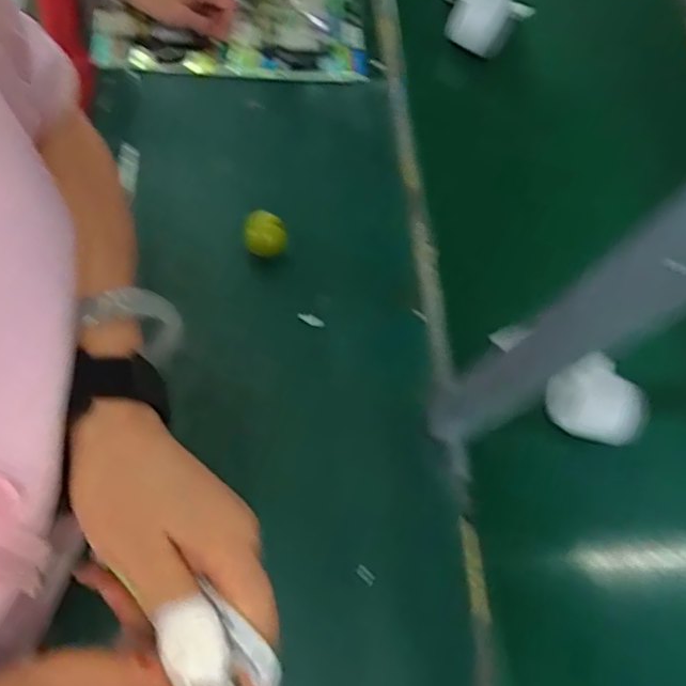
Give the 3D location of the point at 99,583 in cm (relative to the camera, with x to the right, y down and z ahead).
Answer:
(-11.3, 11.0, 27.3)

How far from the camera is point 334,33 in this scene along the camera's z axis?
749 millimetres

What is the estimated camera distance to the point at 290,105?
696 millimetres

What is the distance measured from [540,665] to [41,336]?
66.1 centimetres

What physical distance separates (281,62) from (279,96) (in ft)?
0.17

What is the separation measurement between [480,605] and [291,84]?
1.883 feet

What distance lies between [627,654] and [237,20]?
0.81 m

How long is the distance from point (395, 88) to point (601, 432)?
0.43 metres

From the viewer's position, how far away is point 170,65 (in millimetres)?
699

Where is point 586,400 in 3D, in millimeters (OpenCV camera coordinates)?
(210, 49, 592)

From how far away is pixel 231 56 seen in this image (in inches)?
28.25

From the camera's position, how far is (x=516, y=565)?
0.72 meters

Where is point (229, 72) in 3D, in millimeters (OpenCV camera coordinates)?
(-141, -326, 718)

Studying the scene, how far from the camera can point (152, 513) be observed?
0.24 meters

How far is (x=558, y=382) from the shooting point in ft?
1.98

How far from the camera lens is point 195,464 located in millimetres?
267

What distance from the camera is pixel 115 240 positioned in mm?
314
